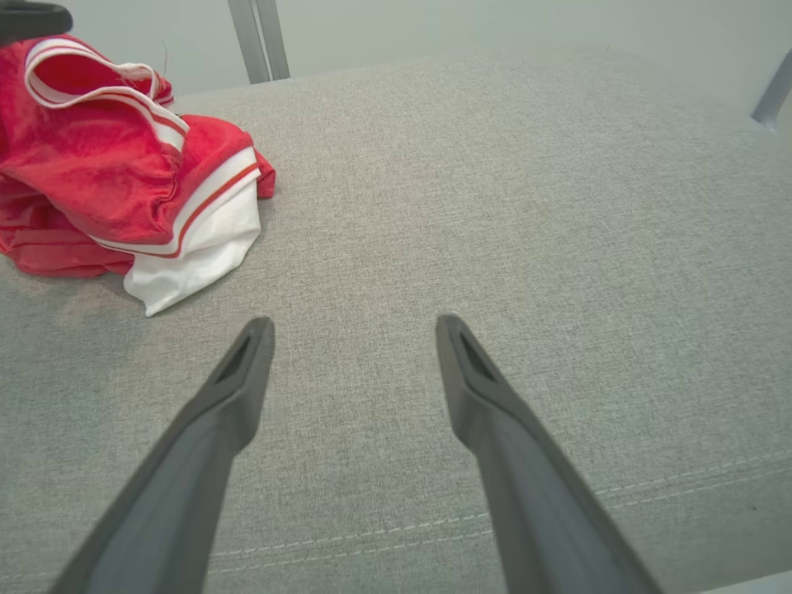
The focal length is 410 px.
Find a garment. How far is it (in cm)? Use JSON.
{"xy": [114, 184], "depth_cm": 20.6}
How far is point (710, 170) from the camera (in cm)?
27.4
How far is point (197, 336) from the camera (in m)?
0.228
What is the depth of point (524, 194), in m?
0.271
